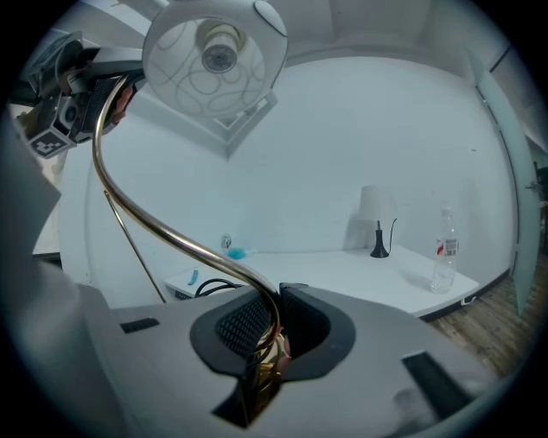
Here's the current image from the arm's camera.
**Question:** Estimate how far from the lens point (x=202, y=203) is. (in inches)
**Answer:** 31.7 inches

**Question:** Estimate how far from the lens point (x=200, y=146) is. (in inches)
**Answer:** 31.6 inches

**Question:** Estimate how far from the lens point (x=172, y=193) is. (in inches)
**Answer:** 24.0 inches

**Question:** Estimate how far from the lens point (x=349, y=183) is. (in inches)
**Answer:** 28.8 inches

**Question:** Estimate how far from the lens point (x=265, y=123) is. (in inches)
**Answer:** 36.4 inches

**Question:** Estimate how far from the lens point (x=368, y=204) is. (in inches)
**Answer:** 21.0 inches

